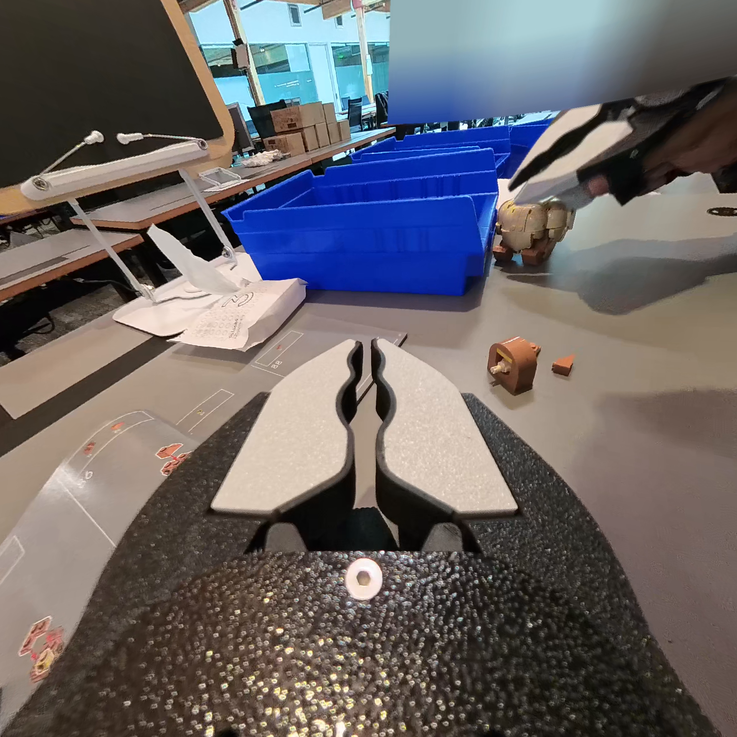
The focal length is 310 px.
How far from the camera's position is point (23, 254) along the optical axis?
1.418 metres

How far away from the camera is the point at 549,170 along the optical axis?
27.9cm

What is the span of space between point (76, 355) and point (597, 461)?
20.43 inches

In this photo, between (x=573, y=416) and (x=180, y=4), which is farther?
(x=180, y=4)

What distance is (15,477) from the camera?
0.238m

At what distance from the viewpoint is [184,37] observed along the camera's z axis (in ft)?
1.335

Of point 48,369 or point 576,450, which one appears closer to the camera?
point 576,450

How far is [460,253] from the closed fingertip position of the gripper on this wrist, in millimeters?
206

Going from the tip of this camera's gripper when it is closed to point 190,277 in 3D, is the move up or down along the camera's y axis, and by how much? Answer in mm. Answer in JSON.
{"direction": "up", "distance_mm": 101}

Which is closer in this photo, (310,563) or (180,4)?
(310,563)

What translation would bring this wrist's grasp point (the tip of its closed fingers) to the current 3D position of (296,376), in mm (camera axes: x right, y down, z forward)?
(-23, 13, -41)

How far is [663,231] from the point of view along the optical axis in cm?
37.8

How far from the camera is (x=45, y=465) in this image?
24.3 cm

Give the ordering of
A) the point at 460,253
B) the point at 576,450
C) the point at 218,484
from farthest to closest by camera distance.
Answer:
the point at 460,253 → the point at 576,450 → the point at 218,484

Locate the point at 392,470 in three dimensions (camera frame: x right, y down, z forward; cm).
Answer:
(0.5, 2.3, 7.1)

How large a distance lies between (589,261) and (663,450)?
0.255 meters

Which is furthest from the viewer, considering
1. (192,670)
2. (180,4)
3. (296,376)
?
(180,4)

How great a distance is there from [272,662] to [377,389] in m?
0.072

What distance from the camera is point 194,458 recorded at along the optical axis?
0.073m

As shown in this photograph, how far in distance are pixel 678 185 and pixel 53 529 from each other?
0.818 m

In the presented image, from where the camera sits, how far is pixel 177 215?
1.451 m

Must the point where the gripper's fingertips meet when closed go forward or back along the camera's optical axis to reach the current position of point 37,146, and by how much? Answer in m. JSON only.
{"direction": "forward", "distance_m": 0.184}

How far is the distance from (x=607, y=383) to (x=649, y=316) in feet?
0.334

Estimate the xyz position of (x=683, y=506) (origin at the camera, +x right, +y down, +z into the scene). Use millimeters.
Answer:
(158, 70, 156)

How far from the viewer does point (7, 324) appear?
1.367m

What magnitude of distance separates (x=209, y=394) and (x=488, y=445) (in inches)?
10.34

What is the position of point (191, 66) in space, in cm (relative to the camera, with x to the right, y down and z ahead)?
(-23.8, -40.5, 41.6)
